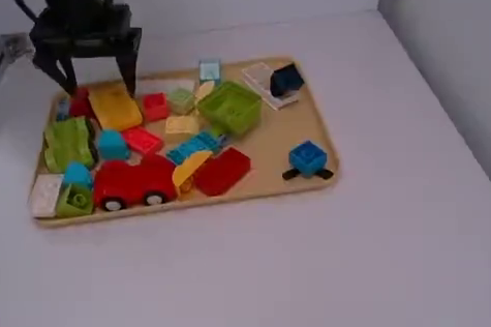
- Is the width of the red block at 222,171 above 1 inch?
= Yes
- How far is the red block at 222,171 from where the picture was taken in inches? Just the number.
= 18.7
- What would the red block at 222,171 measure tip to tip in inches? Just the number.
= 2.6
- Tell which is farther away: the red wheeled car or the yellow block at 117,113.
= yellow block
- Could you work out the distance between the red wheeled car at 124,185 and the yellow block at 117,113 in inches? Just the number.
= 5.6
